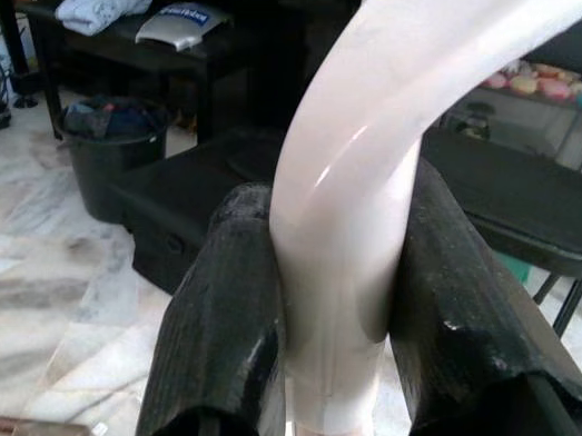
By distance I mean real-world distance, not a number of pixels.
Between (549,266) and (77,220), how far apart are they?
1098mm

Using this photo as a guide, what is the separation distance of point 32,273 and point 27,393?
1.041ft

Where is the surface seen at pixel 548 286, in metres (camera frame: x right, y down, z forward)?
(0.628, 0.167, 1.123)

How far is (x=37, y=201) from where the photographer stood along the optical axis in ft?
4.103

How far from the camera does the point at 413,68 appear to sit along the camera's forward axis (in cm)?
8.6

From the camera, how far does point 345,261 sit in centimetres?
6.5

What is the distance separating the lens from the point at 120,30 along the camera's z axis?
115.6 centimetres

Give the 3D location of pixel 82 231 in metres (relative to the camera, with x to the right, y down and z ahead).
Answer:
(-0.549, 0.036, 1.175)

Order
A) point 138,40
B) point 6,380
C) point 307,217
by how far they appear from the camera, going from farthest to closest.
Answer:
point 138,40 > point 6,380 > point 307,217

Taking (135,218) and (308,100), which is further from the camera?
(135,218)

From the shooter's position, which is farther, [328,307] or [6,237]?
[6,237]

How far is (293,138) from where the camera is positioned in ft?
0.213

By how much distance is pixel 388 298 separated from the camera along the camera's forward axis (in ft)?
0.242

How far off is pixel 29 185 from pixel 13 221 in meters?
0.179

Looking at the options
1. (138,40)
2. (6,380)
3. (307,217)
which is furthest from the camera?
(138,40)

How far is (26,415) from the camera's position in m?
0.786

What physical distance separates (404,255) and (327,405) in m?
0.042

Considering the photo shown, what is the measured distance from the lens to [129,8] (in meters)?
1.221

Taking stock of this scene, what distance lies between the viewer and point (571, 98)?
1.194m

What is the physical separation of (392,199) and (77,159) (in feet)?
3.910

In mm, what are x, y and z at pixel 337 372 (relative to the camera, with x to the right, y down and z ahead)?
(9, 28, 85)

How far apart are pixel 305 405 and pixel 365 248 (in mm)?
46

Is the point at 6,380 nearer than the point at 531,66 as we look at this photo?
Yes
